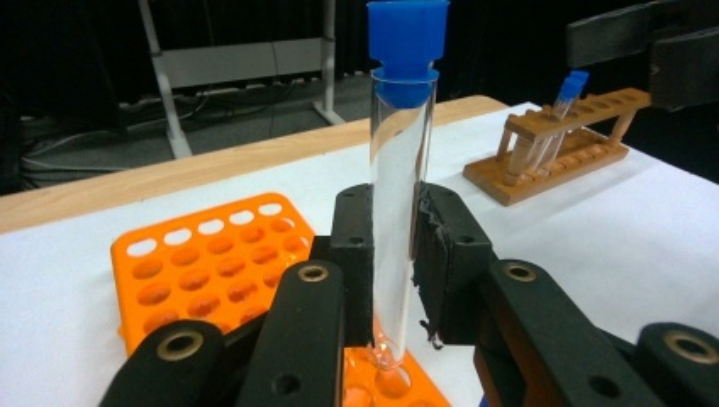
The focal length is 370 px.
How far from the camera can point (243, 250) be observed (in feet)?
0.81

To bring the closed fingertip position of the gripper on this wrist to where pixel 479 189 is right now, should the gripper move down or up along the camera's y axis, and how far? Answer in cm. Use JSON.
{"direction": "up", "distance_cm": 2.5}

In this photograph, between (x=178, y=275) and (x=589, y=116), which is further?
(x=589, y=116)

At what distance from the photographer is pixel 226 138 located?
1.73 m

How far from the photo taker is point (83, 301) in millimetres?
261

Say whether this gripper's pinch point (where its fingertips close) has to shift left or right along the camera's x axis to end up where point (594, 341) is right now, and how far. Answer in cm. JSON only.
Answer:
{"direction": "right", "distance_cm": 2.5}

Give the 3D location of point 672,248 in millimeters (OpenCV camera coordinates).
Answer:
(302, 42, 352)

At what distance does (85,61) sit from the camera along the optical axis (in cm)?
130.8

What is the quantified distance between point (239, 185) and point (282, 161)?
91 millimetres

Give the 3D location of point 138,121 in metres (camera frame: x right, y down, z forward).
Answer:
(-1.092, -0.410, 1.803)

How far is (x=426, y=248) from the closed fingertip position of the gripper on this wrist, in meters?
0.03

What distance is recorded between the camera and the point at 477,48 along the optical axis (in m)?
1.39

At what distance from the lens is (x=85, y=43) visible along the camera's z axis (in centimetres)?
125.7

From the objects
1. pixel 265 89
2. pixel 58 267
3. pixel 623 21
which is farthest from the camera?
pixel 265 89

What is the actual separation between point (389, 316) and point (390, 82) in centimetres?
5.9

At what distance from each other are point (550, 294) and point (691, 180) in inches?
21.66

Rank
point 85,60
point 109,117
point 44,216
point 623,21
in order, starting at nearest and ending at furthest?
point 623,21, point 44,216, point 85,60, point 109,117

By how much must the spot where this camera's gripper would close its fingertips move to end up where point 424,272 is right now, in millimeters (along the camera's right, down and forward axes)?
(6, 9, -24)

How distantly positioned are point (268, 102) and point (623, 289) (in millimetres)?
2022

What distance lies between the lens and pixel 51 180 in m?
1.39

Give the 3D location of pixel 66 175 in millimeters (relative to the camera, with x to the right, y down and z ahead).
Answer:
(-1142, -113, 1424)

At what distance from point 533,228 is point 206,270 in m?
0.30

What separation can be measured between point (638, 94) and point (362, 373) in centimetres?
48.6

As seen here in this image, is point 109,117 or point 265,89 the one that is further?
point 265,89

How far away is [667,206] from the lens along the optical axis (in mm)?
409

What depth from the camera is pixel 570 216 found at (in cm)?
38.1

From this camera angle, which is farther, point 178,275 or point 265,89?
point 265,89
